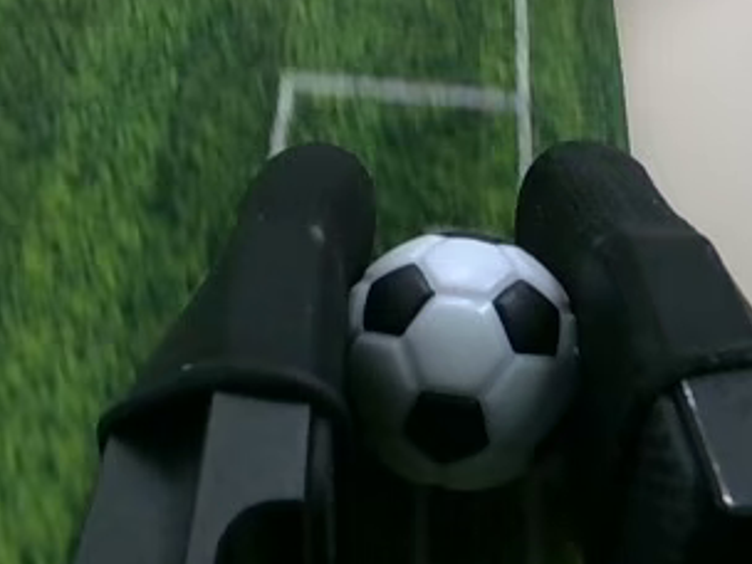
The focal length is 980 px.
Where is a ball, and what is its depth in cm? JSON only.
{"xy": [456, 357], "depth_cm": 7.7}
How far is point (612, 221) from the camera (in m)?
0.08
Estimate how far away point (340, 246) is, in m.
0.08
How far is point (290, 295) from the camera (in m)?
0.07
